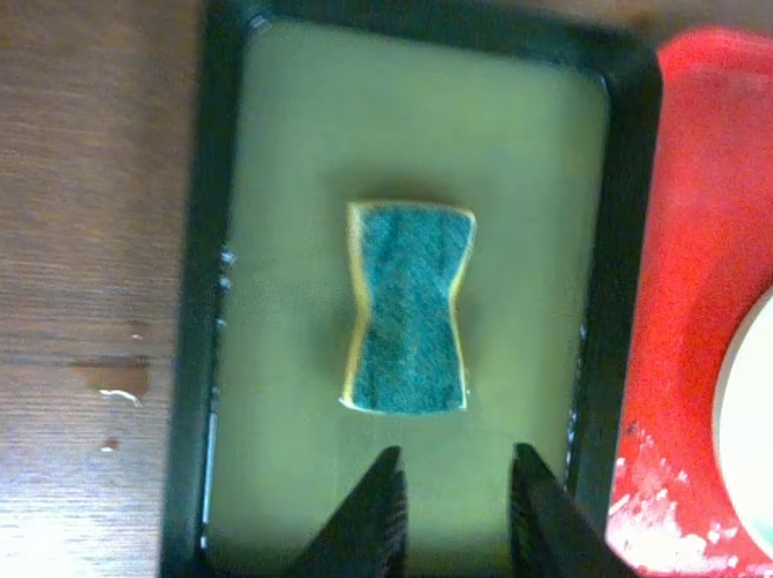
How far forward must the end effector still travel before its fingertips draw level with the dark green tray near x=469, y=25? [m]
That'd be 0.190 m.
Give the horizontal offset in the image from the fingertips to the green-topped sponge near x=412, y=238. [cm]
Close to 2.1 cm left.
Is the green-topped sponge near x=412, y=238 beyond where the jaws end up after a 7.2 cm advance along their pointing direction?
Yes.
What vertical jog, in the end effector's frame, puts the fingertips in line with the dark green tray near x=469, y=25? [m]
The gripper should go 0.075 m up.
